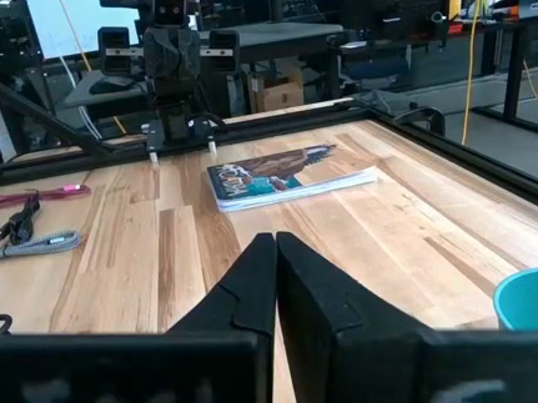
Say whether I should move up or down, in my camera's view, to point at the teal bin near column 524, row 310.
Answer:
Down
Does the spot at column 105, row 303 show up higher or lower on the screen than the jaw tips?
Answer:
Lower
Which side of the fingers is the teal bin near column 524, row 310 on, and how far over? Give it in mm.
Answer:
159 mm to the right
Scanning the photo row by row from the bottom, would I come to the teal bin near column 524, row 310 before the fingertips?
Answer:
Yes
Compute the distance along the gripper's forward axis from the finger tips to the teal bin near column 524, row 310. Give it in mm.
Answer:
102 mm
